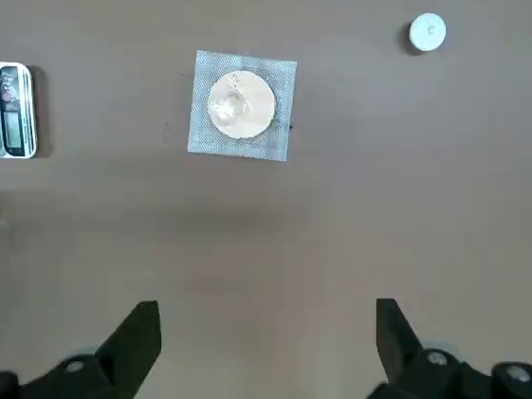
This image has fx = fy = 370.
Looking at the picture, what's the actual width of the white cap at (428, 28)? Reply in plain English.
1.9 in or so.
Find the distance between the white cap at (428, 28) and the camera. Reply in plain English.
Looks like 20.6 in.
